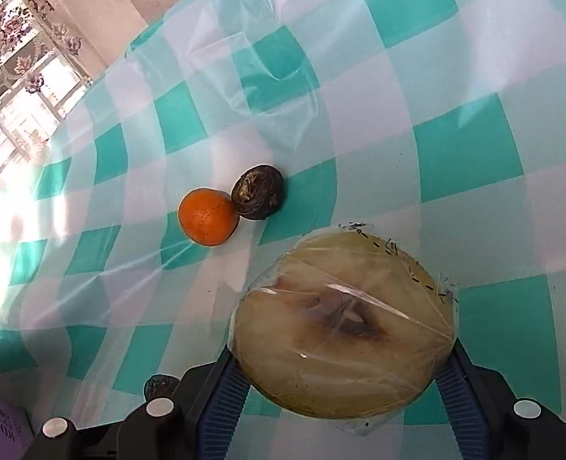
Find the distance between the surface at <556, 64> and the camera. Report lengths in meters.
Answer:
About 0.142 m.
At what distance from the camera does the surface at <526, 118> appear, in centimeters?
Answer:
About 15.5 cm.
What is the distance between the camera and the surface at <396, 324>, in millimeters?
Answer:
About 96 mm.
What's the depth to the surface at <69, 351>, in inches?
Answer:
About 12.9 in.
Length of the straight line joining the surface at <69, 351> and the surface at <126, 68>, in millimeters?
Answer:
About 285 mm.
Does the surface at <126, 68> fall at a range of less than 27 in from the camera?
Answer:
Yes.
